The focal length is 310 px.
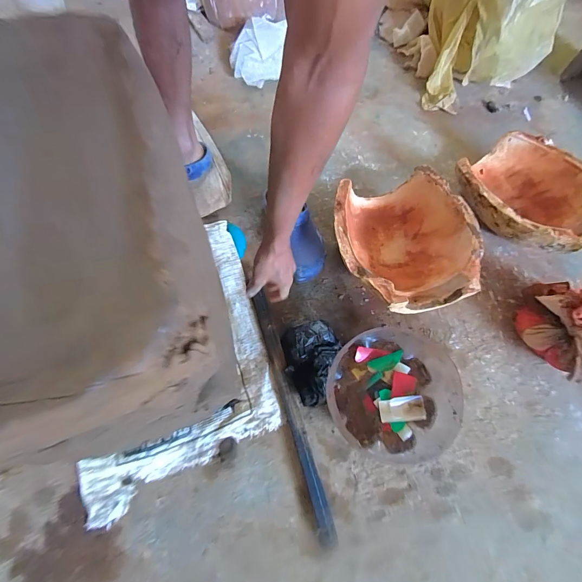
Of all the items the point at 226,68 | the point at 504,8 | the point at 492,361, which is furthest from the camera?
the point at 226,68

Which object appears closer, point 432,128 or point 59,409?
point 59,409

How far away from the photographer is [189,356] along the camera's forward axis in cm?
24.3

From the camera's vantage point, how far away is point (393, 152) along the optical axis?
929mm

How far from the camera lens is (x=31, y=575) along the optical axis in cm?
56.0

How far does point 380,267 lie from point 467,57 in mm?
722

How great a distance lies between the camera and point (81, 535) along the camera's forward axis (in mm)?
589

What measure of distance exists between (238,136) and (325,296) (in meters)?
0.607

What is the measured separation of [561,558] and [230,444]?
0.661 m

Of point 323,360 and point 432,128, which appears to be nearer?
point 323,360

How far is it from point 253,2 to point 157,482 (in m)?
1.393

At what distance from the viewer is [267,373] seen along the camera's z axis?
2.234ft

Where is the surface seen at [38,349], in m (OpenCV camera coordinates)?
(-0.176, 0.041, 0.216)

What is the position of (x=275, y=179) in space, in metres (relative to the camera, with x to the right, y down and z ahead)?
(-0.021, -0.145, 0.402)

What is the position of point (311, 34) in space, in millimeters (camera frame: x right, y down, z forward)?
(17, -210, 254)

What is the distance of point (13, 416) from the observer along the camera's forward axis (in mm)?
192

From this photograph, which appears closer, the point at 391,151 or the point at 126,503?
the point at 126,503

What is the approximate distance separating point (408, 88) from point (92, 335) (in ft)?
3.844

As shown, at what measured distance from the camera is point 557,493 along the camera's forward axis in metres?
0.614

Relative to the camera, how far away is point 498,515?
0.597 m

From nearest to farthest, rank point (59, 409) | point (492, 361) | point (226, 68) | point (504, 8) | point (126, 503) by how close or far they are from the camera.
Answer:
point (59, 409) → point (126, 503) → point (492, 361) → point (504, 8) → point (226, 68)

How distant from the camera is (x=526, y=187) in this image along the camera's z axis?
854mm

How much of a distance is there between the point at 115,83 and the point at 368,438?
677 mm
